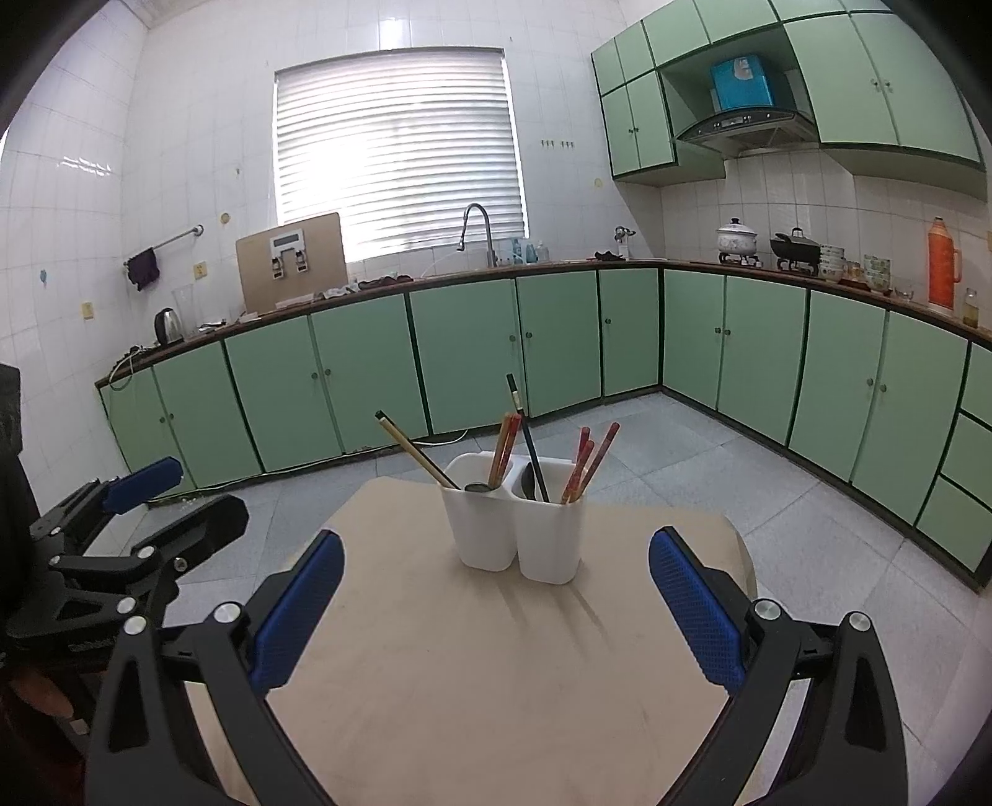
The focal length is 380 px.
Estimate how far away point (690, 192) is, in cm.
199.2
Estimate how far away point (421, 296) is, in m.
1.56
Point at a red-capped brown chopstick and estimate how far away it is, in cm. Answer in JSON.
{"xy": [576, 499], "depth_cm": 33.6}
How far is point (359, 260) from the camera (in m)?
1.90
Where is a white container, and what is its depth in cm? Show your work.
Pixel: (549, 530)
Endpoints: (515, 525), (583, 516)
Apparent size = sqrt((583 - 515)^2 + (525 - 516)^2) = 69 px
True size: about 6.8 cm
Distance from the camera = focal length * true size / apparent size = 380 * 6.8 / 69 = 37.4 cm
